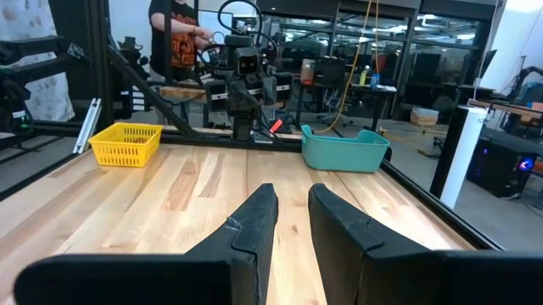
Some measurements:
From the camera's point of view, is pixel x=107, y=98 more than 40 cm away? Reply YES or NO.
YES
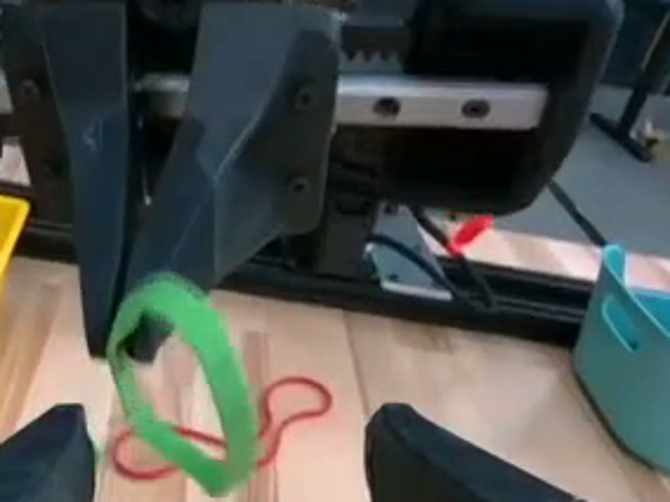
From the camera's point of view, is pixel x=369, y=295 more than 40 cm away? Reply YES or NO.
YES
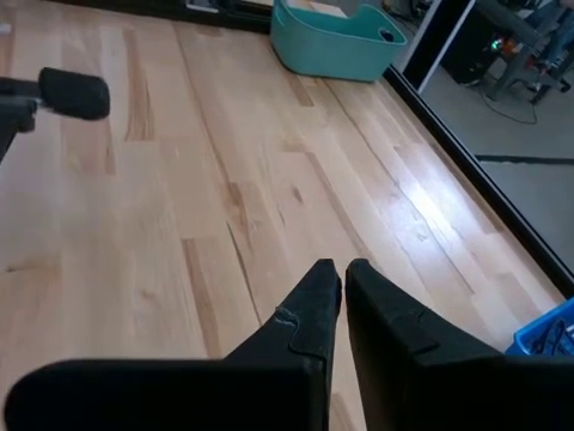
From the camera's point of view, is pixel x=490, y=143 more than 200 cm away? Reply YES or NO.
YES
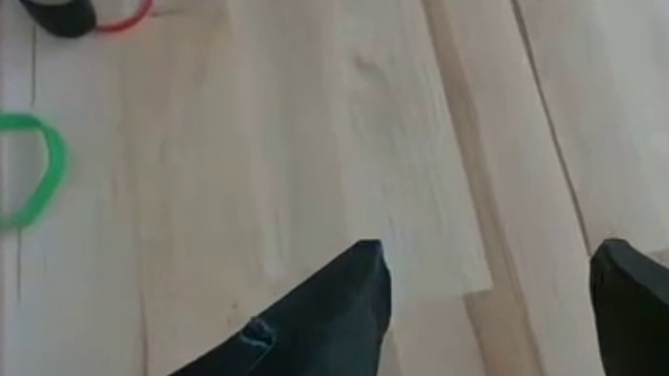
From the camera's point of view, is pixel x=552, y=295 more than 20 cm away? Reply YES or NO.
YES
